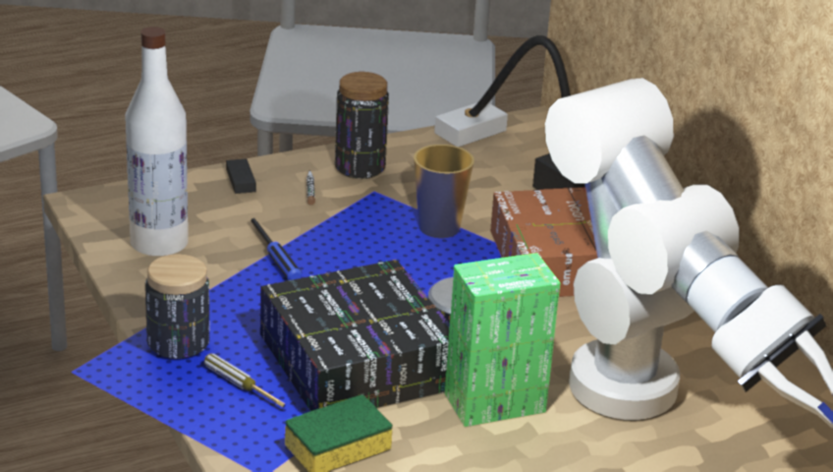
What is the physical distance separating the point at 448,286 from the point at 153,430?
1.040m

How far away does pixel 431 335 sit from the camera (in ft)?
6.563

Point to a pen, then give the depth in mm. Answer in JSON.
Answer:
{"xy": [310, 189], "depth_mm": 2403}

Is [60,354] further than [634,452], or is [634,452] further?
[60,354]

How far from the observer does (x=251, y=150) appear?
3924 millimetres

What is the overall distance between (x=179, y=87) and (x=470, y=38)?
1.035 m

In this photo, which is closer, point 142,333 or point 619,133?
point 619,133

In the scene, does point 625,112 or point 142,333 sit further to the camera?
point 142,333

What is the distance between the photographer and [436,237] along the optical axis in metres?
2.327

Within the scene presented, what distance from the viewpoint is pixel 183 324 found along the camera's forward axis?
79.81 inches

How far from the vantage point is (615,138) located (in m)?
1.890

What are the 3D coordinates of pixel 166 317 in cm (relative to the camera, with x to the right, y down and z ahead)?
(-29.2, 9.5, 202.1)

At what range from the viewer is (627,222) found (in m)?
1.882

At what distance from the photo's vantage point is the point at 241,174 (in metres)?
2.419

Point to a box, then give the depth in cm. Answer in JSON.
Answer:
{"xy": [501, 338], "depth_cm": 192.5}

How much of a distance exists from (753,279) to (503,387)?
31.7 centimetres

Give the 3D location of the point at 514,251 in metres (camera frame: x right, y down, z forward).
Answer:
(0.126, 0.020, 2.224)

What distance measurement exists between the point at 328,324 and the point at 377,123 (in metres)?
0.483

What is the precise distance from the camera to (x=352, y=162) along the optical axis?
2.438 metres
